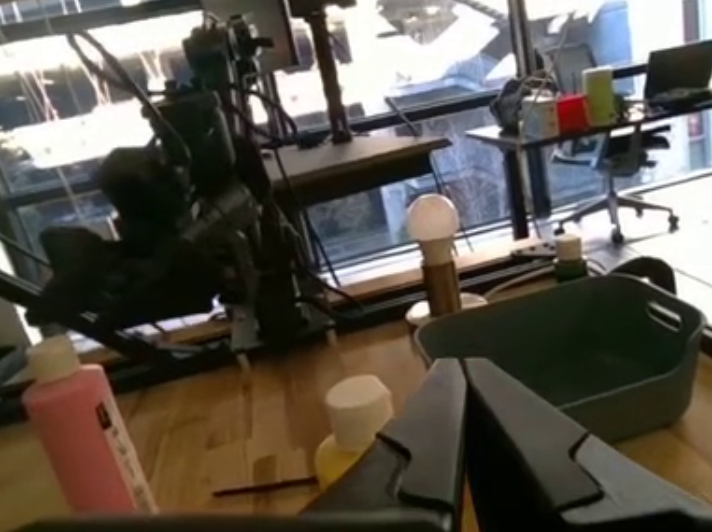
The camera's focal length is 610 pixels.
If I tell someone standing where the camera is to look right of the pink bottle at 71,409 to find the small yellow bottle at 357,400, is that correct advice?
Yes

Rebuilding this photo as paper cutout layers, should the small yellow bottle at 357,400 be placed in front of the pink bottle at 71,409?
Yes

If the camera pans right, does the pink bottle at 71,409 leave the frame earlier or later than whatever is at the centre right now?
Earlier

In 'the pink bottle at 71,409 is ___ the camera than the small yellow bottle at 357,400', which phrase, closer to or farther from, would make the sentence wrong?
Closer to

